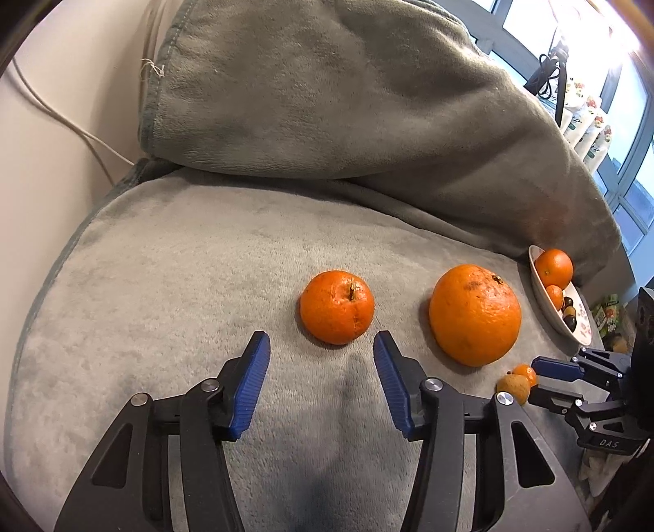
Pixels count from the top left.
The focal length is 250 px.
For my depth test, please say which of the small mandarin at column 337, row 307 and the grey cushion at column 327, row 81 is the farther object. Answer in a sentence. Measured from the camera, the farther of the small mandarin at column 337, row 307 and the grey cushion at column 327, row 81 is the grey cushion.
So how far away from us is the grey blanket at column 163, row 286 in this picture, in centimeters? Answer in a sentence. In camera coordinates, the grey blanket at column 163, row 286 has a depth of 12.7 centimeters.
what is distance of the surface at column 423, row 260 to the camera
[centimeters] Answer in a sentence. The distance between the lens and the surface at column 423, row 260 is 21.1 centimeters.
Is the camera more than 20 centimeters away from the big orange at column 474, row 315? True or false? False
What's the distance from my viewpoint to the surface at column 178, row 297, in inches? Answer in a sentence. The z-distance from the camera to the surface at column 178, row 297 is 5.0 inches.
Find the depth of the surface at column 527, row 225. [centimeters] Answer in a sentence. In camera coordinates, the surface at column 527, row 225 has a depth of 24.9 centimeters.
